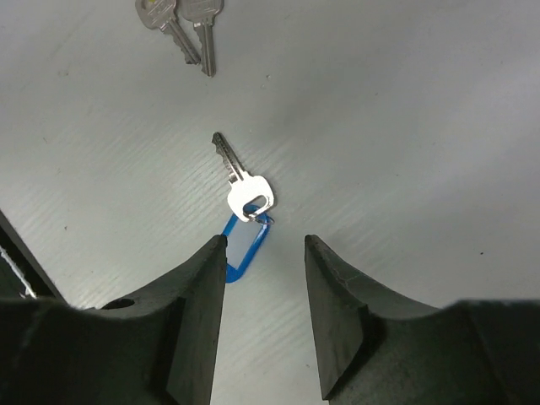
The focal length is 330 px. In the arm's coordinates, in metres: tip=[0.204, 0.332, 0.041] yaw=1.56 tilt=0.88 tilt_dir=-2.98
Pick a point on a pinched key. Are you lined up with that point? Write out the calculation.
Pinched key: at (248, 187)
Spot straight below the gripper: (278, 232)
Gap right in the picture ≈ -0.015 m
Gap up in the picture ≈ 0.025 m
Picture right, in the arm's axes = (cos(yaw), sin(yaw)) = (cos(1.56), sin(1.56)) = (0.011, 1.000)
Picture up, in the arm's axes = (-sin(yaw), cos(yaw)) = (-1.000, 0.011)
Move = gap right × picture right + gap up × picture up = -0.015 × (0.011, 1.000) + 0.025 × (-1.000, 0.011) = (-0.025, -0.015) m
Goal = tip + move = (0.204, 0.332) + (-0.025, -0.015) = (0.179, 0.317) m
Length of the move = √((-0.025)² + (-0.015)²) = 0.029 m
Lined up (within 0.02 m)? 0.029 ≥ 0.02, so no
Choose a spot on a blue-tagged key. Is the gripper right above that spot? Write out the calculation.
Blue-tagged key: at (246, 236)
Spot straight below the gripper: (278, 232)
Gap right in the picture ≈ -0.017 m
Gap up in the picture ≈ -0.002 m
Picture right, in the arm's axes = (cos(yaw), sin(yaw)) = (cos(1.56), sin(1.56)) = (0.011, 1.000)
Picture up, in the arm's axes = (-sin(yaw), cos(yaw)) = (-1.000, 0.011)
Move = gap right × picture right + gap up × picture up = -0.017 × (0.011, 1.000) + (-0.002) × (-1.000, 0.011) = (0.002, -0.017) m
Goal = tip + move = (0.204, 0.332) + (0.002, -0.017) = (0.206, 0.315) m
Length of the move = √(0.002² + (-0.017)²) = 0.017 m
Lined up (within 0.02 m)? 0.017 < 0.02, so yes
